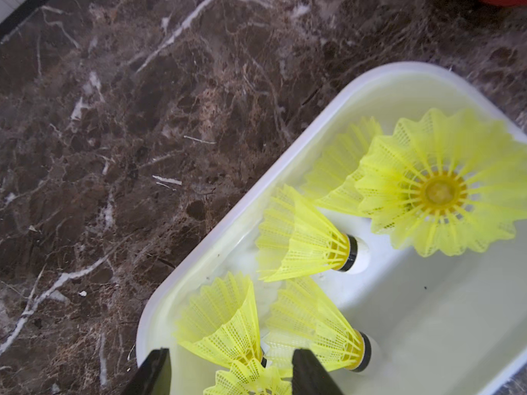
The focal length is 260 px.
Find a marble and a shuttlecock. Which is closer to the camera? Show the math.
Marble: at (43, 197), depth ≈ 22.9 cm
Shuttlecock: at (446, 186), depth ≈ 13.8 cm
Compare the depths: 13.8 < 22.9
Closer to the camera: shuttlecock
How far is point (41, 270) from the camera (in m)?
0.229
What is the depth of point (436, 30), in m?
0.201
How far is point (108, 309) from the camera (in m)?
0.223
